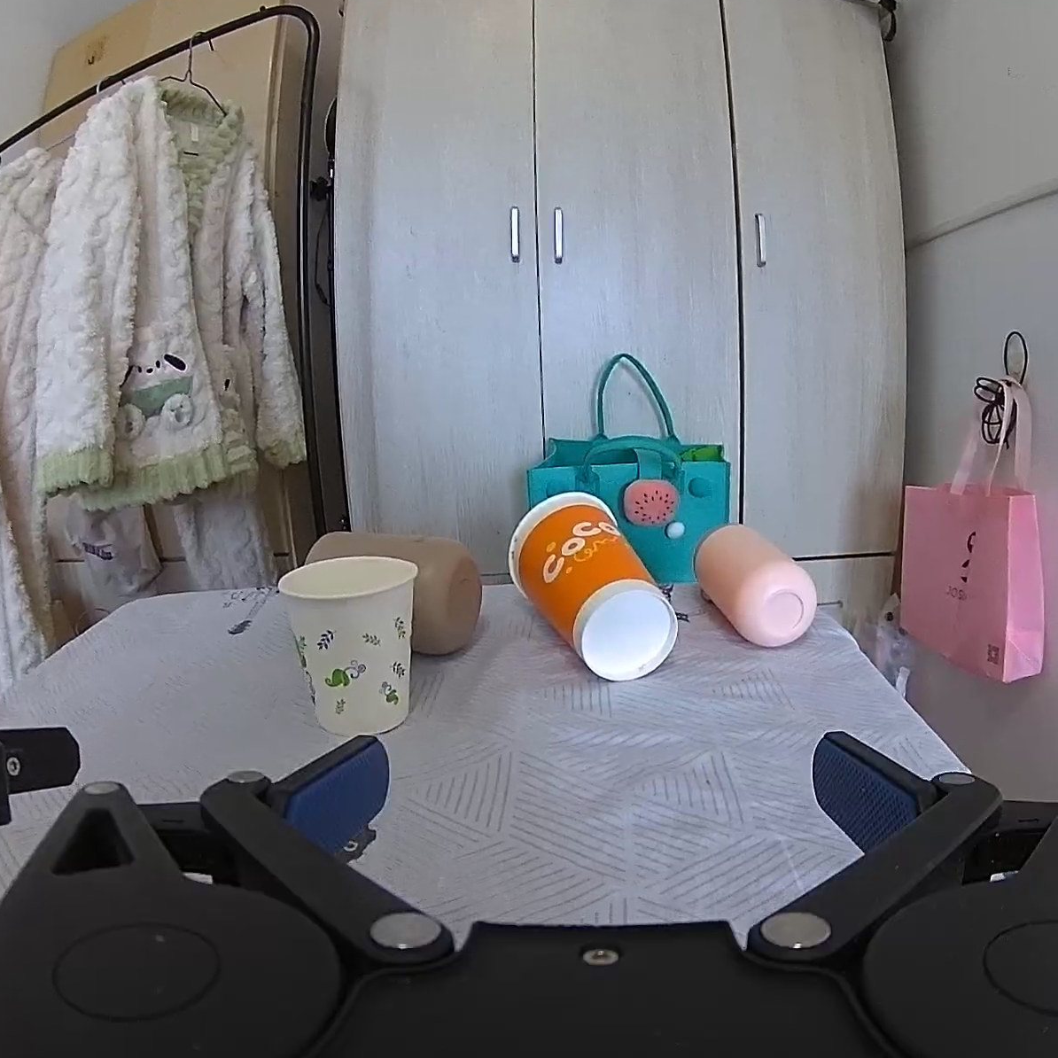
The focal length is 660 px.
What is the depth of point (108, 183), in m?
0.530
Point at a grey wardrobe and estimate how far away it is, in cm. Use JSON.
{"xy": [618, 267], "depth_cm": 101.5}
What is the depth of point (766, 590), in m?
0.402
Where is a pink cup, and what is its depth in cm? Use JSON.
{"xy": [759, 595], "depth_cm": 40.3}
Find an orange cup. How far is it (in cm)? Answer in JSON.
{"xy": [595, 590], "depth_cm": 36.6}
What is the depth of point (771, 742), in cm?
31.3
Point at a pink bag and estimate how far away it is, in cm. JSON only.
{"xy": [972, 577], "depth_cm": 85.7}
